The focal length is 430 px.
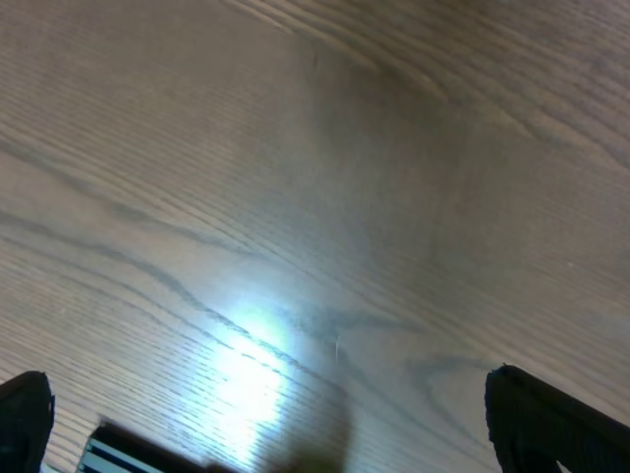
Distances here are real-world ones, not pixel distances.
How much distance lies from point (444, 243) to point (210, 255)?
0.650ft

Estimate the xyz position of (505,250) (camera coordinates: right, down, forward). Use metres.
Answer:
(0.157, 0.011, 0.366)

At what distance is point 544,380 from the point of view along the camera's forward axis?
374mm

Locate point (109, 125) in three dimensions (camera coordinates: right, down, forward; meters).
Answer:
(-0.179, -0.096, 0.356)

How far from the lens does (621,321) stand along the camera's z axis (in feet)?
1.217

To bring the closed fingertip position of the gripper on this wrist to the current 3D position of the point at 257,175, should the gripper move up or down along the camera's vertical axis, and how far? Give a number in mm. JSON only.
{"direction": "up", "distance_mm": 86}

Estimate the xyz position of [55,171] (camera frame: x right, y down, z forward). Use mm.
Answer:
(-229, -57, 357)

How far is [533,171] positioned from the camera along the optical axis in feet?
1.189

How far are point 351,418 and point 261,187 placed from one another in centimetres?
21.6

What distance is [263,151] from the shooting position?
359mm

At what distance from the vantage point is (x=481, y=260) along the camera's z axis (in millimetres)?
367

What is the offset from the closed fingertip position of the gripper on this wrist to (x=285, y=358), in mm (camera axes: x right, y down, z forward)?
(-18, 72, 276)

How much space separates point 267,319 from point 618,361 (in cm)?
29.7

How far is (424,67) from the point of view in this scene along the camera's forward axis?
0.356 metres

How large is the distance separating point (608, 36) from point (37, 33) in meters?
0.475

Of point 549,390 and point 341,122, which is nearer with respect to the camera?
point 549,390

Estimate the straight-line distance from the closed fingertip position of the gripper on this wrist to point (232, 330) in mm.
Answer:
285

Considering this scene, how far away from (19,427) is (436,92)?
1.166 ft

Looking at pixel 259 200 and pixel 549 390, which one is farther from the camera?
pixel 259 200

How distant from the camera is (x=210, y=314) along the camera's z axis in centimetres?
36.7

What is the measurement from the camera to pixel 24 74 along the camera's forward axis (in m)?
0.352

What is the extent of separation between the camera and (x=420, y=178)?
0.362 metres

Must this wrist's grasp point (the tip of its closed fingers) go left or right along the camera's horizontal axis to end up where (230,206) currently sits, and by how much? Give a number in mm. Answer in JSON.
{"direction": "left", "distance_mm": 65}

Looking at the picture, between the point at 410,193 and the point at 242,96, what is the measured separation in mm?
163
